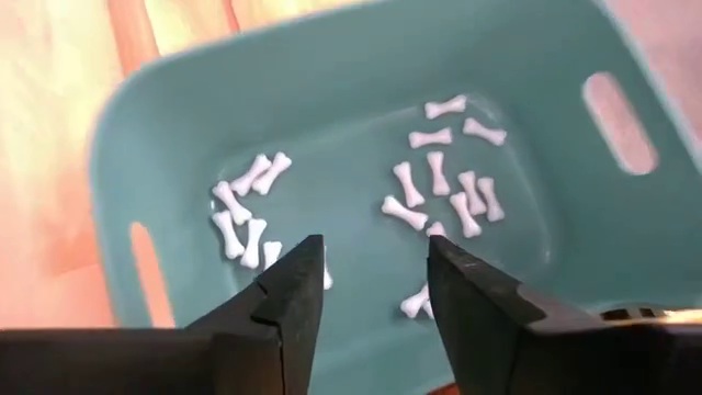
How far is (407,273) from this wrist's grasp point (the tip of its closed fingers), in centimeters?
8.3

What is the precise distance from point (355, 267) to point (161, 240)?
0.303ft

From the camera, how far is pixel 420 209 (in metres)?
0.193

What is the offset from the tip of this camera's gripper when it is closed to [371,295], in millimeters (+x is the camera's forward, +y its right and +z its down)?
(73, 1, 32)

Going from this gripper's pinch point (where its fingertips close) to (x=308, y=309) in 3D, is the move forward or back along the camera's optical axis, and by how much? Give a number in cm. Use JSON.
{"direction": "back", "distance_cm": 2.9}

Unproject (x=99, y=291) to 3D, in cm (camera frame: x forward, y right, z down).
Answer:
(17.6, -12.4, 4.7)

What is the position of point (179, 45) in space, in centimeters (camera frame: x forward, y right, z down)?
(20.9, -9.9, -8.9)

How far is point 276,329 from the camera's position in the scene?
57mm

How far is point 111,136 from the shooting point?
0.116 m

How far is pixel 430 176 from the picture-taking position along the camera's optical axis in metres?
0.198

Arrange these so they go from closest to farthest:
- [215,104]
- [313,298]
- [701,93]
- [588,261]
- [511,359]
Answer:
1. [511,359]
2. [313,298]
3. [215,104]
4. [588,261]
5. [701,93]

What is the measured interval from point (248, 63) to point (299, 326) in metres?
0.105

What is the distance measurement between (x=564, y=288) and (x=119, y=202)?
0.201 metres

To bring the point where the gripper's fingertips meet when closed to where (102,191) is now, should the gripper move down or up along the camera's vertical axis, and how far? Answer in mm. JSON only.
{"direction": "up", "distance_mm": 20}

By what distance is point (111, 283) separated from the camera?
105 mm

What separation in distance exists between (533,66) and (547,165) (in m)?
0.053

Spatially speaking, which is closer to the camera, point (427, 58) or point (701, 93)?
point (427, 58)

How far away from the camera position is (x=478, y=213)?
0.194 meters

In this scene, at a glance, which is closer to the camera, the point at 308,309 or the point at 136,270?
the point at 308,309

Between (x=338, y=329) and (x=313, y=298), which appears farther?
(x=338, y=329)

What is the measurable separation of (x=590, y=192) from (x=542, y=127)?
0.135ft

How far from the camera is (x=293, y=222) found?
0.188 m

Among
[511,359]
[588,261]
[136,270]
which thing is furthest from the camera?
[588,261]

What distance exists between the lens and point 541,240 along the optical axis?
0.637 feet

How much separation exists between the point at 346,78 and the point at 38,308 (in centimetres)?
18.5

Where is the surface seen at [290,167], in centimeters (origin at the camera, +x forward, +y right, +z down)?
(19.4, -3.1, -1.6)

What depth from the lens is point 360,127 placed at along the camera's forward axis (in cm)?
20.1
